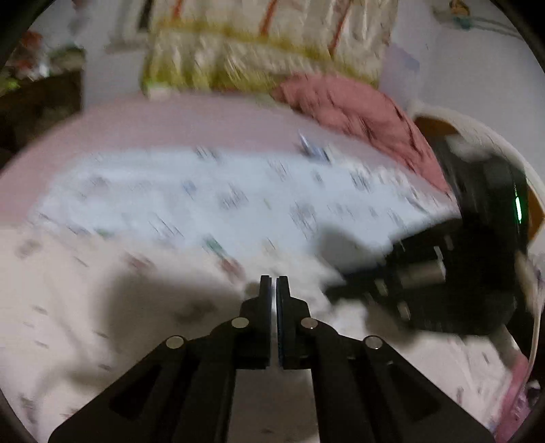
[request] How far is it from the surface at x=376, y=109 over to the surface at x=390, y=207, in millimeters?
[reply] Around 847 millimeters, point to point.
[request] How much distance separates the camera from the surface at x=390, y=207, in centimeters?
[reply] It's roughly 33.5 centimeters from the lens.
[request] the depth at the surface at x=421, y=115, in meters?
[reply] About 1.165 meters.
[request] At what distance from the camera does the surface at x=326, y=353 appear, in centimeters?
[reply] 6.1 centimeters, roughly.
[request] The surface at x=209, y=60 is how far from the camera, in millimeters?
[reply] Approximately 766 millimeters.
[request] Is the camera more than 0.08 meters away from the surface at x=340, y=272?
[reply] yes
